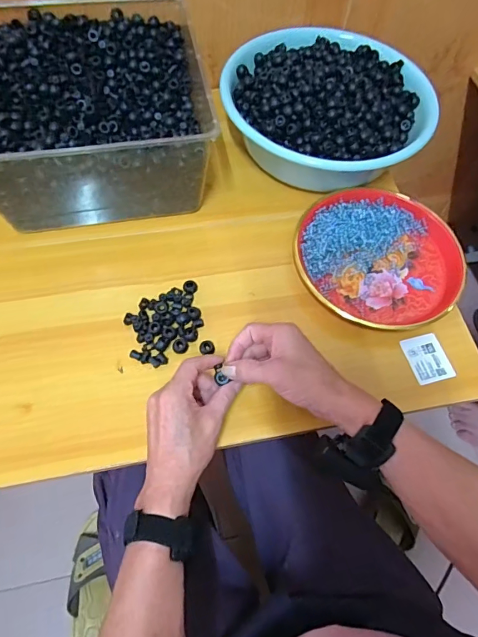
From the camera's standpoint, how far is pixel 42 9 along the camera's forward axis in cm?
56.9

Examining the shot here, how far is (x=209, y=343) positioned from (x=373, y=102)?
39.6 cm

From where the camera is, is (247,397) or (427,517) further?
(247,397)

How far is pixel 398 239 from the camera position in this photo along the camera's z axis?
58.6cm

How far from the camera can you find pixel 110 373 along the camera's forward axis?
493mm

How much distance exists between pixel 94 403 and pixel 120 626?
22.0 centimetres

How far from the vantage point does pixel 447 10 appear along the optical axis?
0.69 m

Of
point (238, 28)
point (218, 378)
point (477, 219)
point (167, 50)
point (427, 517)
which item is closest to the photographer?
point (427, 517)

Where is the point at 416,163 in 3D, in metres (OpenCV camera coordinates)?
(0.414, -0.363, 1.007)

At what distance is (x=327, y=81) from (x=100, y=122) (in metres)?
0.31

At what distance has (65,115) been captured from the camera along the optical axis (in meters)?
0.56

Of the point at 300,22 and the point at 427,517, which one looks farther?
the point at 300,22

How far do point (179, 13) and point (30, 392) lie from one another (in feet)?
1.77

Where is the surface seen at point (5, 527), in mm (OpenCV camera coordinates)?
(-441, 394, 813)

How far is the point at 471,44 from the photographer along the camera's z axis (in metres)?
0.74

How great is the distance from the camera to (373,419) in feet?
1.30

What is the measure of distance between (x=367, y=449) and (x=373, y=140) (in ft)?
1.32

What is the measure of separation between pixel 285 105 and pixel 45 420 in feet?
1.60

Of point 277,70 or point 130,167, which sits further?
point 277,70

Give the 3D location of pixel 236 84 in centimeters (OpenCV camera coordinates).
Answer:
(-0.4, -33.2, 61.1)

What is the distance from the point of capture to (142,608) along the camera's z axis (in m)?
0.33

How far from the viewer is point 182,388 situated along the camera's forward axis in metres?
0.41

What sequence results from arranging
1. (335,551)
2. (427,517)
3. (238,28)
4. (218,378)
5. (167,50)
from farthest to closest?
(238,28) > (167,50) > (335,551) > (218,378) > (427,517)
